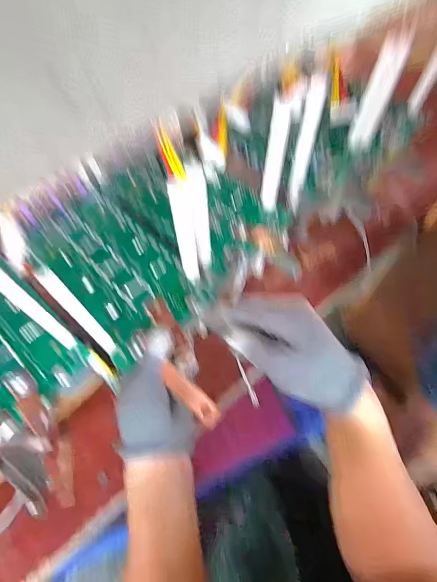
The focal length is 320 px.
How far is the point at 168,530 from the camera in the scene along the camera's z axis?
277 mm

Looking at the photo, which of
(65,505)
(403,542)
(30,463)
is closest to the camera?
(403,542)

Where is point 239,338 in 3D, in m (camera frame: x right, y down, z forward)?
(0.018, 0.041, 0.277)

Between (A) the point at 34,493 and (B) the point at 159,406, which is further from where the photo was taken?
(A) the point at 34,493

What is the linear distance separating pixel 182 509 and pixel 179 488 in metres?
0.019

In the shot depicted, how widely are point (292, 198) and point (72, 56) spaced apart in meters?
0.306

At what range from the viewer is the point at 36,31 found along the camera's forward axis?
28.6 centimetres

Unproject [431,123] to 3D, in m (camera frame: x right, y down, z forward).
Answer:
(0.674, -0.530, 1.021)

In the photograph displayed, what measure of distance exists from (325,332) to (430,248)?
47.5 centimetres

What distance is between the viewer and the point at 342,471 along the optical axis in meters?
0.284

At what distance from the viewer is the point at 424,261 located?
0.620 meters

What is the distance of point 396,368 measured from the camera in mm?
740

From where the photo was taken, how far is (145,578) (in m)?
0.265

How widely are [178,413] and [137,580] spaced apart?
132 mm

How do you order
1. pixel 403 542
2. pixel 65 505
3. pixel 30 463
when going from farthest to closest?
pixel 65 505, pixel 30 463, pixel 403 542

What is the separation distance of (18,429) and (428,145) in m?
1.296

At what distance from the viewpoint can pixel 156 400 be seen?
0.298m

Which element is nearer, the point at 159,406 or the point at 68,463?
the point at 159,406

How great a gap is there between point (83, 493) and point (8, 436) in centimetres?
18.2

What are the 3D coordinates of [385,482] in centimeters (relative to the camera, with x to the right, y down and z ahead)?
(13.9, 16.0, 26.9)

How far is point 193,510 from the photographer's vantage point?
29.2 centimetres

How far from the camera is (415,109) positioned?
0.503m
